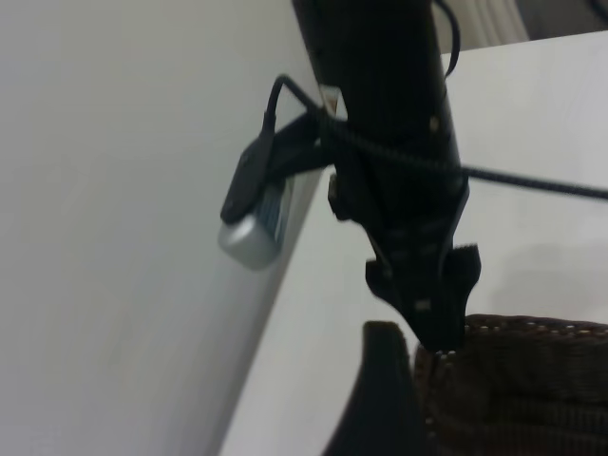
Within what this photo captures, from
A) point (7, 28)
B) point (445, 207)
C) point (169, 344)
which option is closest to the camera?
point (445, 207)

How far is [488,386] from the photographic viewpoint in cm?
49.0

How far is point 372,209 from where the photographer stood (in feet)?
0.97

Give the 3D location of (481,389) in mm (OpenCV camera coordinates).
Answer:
(143, 130, 489)

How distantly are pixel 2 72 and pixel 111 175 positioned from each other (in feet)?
0.44

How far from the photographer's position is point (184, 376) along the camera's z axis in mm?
673

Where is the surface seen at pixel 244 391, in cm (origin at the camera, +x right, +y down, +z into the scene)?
(-7.8, 18.7, 69.4)

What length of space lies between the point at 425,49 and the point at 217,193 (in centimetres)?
48.4

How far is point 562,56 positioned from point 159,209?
496mm

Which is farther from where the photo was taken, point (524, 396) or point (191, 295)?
point (191, 295)

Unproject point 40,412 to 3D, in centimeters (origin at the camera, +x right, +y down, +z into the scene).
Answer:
(-23.6, 15.6, 51.5)

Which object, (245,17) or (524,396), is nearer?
(524,396)

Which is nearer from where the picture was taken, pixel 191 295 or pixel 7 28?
pixel 7 28

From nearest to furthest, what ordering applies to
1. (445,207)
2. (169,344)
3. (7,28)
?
(445,207)
(7,28)
(169,344)

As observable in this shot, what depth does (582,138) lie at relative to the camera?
620 millimetres

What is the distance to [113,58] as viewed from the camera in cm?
56.4

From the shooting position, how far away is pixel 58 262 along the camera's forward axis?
0.53 metres

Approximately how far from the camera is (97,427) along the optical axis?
22.56 inches

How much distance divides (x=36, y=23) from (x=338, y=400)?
17.94 inches

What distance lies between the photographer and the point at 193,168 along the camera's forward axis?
2.172ft

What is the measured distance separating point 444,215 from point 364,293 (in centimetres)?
37.6

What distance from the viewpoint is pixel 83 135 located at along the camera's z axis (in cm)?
54.1

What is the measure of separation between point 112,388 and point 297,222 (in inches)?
12.52
